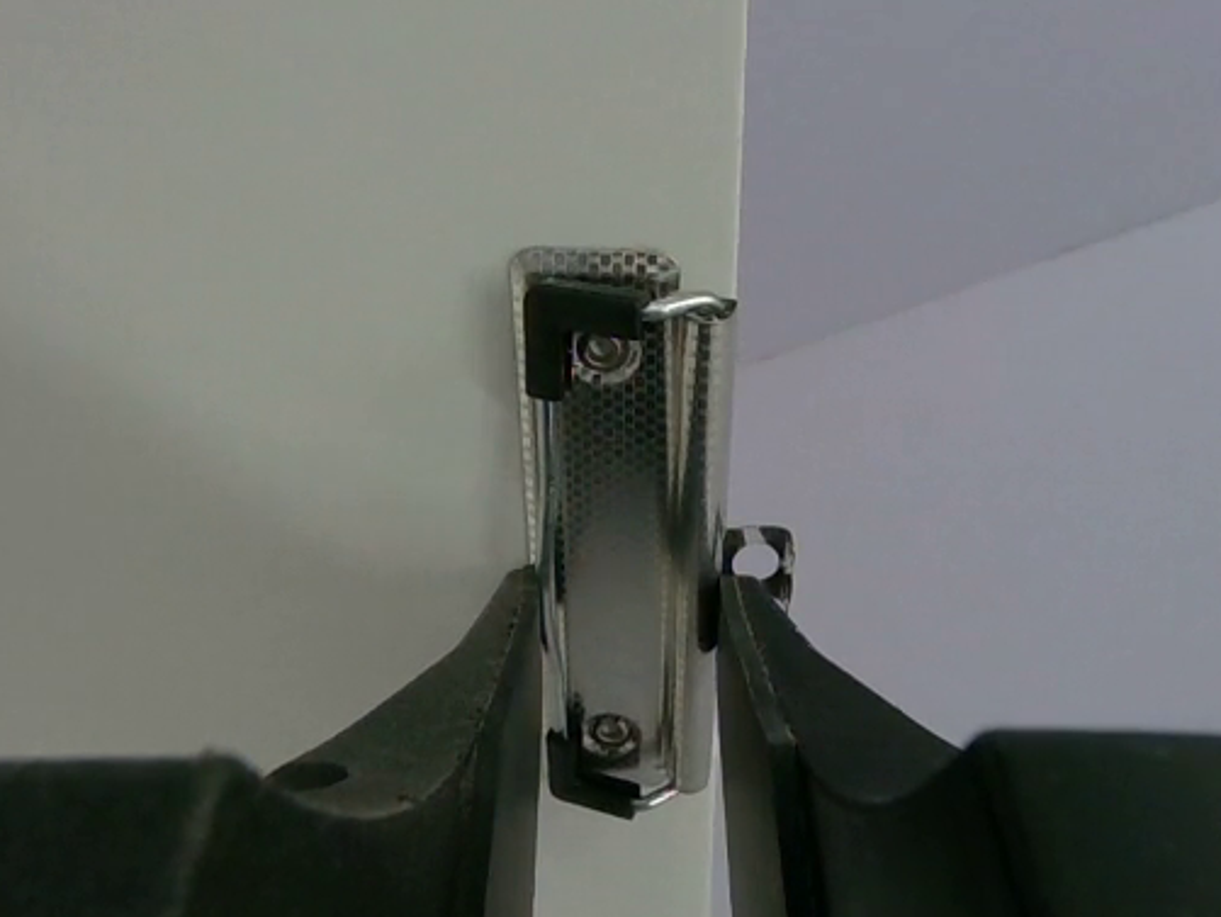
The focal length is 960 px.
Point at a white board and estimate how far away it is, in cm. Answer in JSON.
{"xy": [217, 132], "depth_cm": 13.4}
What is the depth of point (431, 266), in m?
0.14
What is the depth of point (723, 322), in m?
0.13
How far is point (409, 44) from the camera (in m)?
0.13
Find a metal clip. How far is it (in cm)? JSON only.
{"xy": [621, 353], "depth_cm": 13.3}
